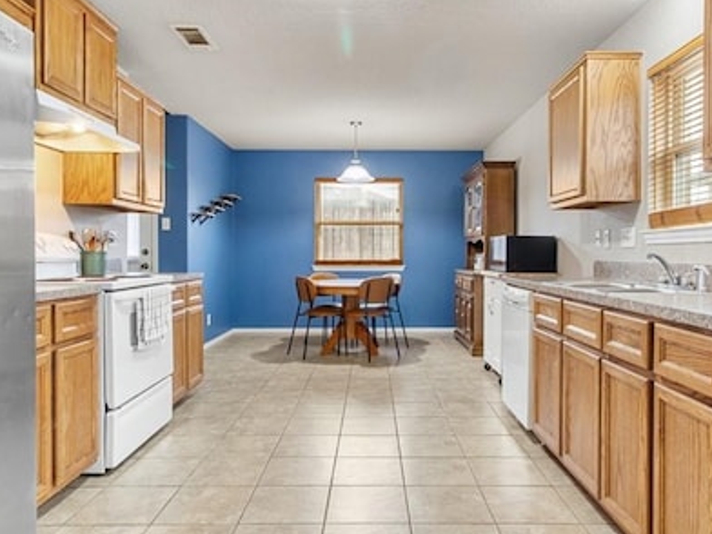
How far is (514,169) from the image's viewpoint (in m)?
5.86

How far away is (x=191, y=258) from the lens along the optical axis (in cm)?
578

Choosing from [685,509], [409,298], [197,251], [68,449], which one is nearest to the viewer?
[685,509]

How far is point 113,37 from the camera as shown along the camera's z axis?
3.32m

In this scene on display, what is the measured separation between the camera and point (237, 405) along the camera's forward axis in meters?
3.85

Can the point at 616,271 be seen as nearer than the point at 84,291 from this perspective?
No

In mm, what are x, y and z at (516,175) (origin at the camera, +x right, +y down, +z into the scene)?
(1733, -987, 5843)

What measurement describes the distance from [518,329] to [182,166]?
3923 mm

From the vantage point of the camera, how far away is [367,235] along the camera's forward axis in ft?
24.3

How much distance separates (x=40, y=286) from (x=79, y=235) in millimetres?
1292

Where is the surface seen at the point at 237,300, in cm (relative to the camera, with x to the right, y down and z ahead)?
(-158, 45, 737)

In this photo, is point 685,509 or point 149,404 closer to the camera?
point 685,509

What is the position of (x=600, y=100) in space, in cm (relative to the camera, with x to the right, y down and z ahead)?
(142, -97, 314)

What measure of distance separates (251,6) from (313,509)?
2.64m

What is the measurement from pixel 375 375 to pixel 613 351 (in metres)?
2.95

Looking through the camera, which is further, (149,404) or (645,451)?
(149,404)

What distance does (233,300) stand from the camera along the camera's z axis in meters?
7.30

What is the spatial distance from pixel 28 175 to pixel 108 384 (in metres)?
1.33

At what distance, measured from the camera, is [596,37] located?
3.52m

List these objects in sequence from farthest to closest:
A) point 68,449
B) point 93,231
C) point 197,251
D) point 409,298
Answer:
point 409,298, point 197,251, point 93,231, point 68,449

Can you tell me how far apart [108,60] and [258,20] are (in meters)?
0.91

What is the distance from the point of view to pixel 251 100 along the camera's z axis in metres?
5.07

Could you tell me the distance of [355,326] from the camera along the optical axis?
5755 millimetres
